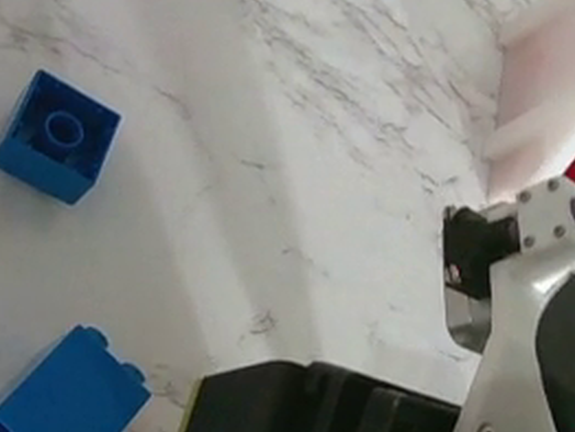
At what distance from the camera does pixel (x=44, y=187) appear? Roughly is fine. Approx. 30cm.
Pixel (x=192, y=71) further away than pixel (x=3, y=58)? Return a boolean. True
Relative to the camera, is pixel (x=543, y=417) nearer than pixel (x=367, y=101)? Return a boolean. True
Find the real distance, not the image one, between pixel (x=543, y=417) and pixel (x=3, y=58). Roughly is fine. Approx. 22cm.
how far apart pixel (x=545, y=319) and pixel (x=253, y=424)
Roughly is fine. Approx. 10cm.
